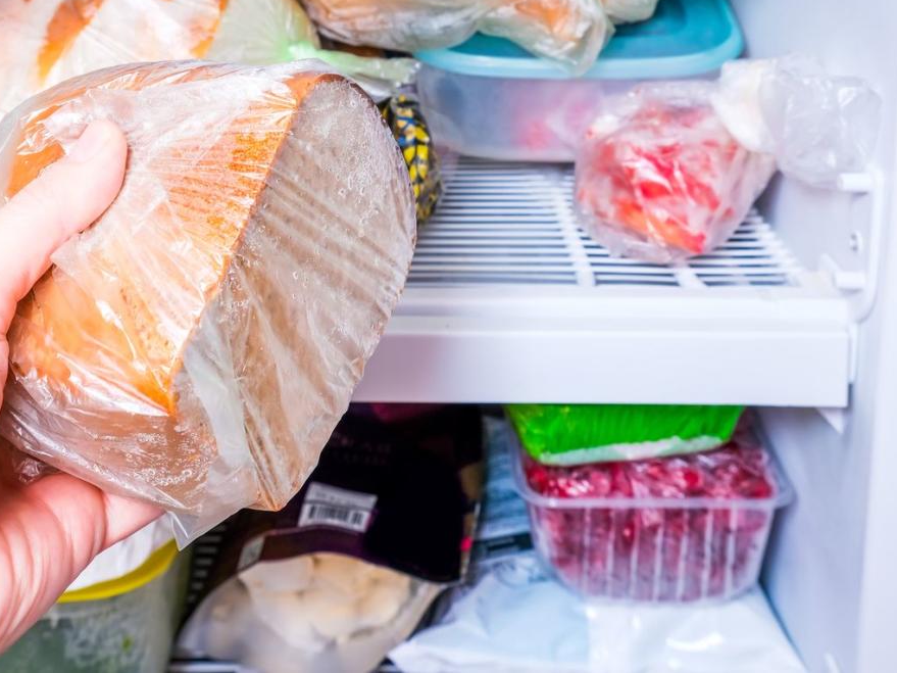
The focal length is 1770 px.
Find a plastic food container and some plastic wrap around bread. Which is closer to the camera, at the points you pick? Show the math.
Plastic food container: at (656, 522), depth ~ 87.1 cm
Plastic wrap around bread: at (204, 279), depth ~ 59.0 cm
Comparison: 59.0 < 87.1
Closer: plastic wrap around bread
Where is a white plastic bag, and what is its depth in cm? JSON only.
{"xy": [713, 153], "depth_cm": 82.2}
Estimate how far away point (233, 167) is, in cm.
60.8
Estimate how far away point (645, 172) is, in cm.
82.5
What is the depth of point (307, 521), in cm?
89.5
